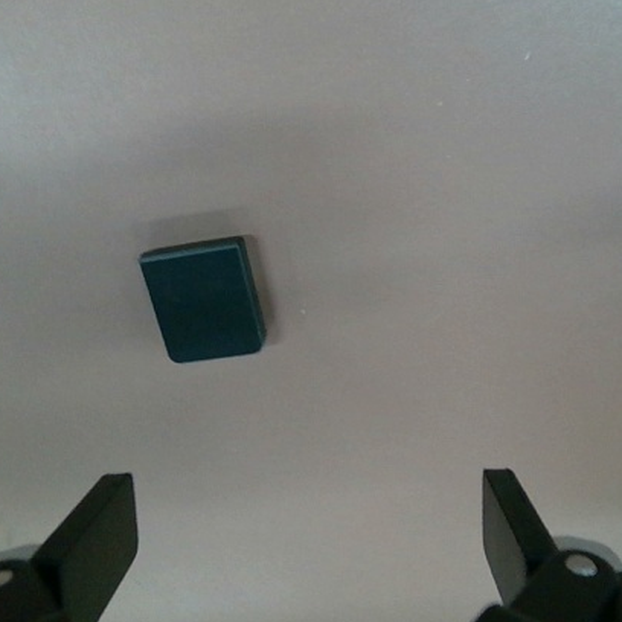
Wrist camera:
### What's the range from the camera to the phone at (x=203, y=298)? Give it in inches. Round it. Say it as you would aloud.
Sixteen inches

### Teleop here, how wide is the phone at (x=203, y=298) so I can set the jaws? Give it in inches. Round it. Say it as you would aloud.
Three inches

